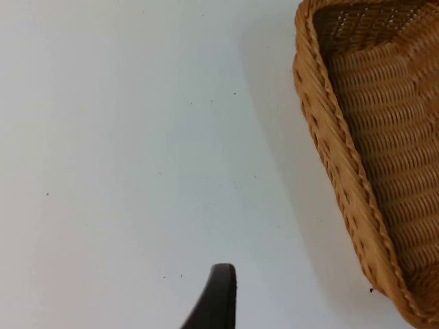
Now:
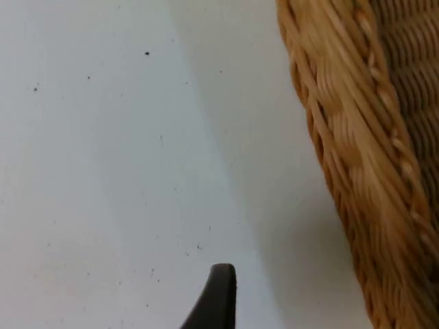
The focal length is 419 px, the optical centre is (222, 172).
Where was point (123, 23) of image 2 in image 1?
[229, 80]
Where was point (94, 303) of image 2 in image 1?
[213, 189]
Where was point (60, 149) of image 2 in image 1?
[202, 126]
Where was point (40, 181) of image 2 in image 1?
[194, 137]
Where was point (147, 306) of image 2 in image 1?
[235, 196]
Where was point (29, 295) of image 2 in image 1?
[188, 180]
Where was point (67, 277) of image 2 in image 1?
[203, 176]
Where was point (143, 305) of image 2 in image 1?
[234, 195]
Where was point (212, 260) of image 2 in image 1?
[266, 180]
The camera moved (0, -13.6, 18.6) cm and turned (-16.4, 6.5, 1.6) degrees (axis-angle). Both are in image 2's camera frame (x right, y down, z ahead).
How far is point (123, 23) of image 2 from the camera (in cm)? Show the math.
In image 1: (229, 80)
Lens distortion: small
With the camera's turn undone = (229, 80) rotated by (16.4, -6.5, -1.6) degrees = (174, -59)
Parallax in y = -59 − 23 = -82 px
Pixels from centre = -59 − 172 = -231 px
Depth = (focal length × move down − pixels from centre × move ahead) ÷ parallax = (419 × (-13.6) − (-231) × 18.6) ÷ (-82) = (-5698.4 − (-4296.6)) ÷ (-82) = -1401.8 ÷ (-82) = 17.1 cm
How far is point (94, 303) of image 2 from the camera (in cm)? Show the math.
In image 1: (213, 189)
Lens distortion: small
With the camera's turn undone = (213, 189) rotated by (16.4, -6.5, -1.6) degrees = (163, 67)
Parallax in y = 67 − 303 = -236 px
Pixels from centre = 67 − 172 = -105 px
Depth = (focal length × move down − pixels from centre × move ahead) ÷ parallax = (419 × (-13.6) − (-105) × 18.6) ÷ (-236) = (-5698.4 − (-1953)) ÷ (-236) = -3745.4 ÷ (-236) = 15.9 cm
